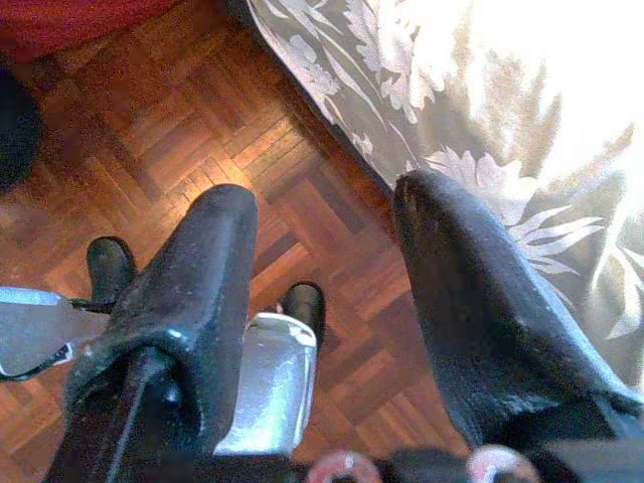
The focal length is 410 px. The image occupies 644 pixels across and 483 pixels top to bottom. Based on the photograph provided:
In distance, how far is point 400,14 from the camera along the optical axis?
263mm

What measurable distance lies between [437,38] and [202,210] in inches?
9.59

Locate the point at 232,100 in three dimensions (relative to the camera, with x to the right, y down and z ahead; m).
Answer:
(-0.142, -0.232, 0.667)

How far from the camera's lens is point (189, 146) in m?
0.671

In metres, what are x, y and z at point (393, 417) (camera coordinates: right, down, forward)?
(0.129, 0.301, 0.680)

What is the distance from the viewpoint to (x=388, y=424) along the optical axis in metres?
0.680

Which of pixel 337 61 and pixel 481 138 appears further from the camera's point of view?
pixel 337 61

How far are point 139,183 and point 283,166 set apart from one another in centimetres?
24.3

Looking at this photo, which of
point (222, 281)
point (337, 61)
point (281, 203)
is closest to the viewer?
point (222, 281)

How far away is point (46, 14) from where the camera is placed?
0.560 meters

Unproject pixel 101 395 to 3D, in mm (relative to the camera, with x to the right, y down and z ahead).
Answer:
(-32, 23, 59)

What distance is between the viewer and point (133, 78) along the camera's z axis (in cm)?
66.7

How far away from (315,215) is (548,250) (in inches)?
16.40

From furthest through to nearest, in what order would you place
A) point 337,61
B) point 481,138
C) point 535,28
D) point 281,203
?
point 281,203 → point 337,61 → point 481,138 → point 535,28

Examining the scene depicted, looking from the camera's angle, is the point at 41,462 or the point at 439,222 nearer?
the point at 439,222

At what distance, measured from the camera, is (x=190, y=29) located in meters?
0.662

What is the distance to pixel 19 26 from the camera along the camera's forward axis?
1.847 ft

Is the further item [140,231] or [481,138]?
[140,231]

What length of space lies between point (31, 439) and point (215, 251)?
84.3 centimetres

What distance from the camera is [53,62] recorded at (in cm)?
66.8

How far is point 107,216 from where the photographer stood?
674mm

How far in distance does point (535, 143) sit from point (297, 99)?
0.475 m

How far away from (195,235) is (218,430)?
0.033 metres
